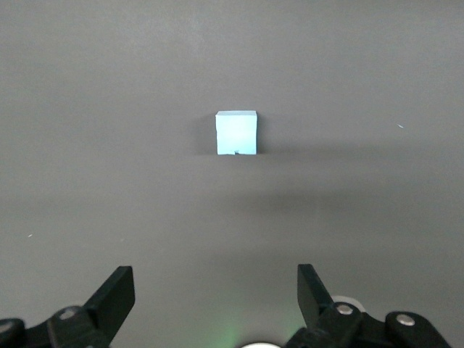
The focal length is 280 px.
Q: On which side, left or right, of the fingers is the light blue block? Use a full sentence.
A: In the photo, the light blue block is found to the right of the gripper.
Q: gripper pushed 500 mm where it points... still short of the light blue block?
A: No.
